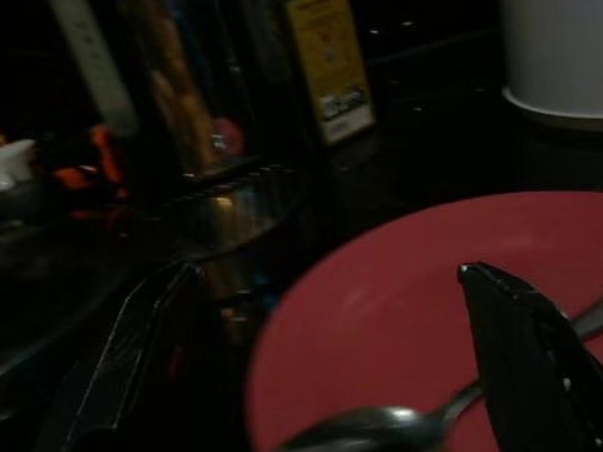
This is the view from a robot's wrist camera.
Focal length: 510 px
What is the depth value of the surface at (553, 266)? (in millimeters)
Somewhere near 240 mm.

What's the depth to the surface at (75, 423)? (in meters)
0.063 m or so.

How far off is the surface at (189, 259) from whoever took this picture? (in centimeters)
Its depth is about 30.8 cm.

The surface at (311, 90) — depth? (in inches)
Depth: 18.5 in.

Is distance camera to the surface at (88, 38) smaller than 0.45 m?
yes

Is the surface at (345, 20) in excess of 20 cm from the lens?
yes

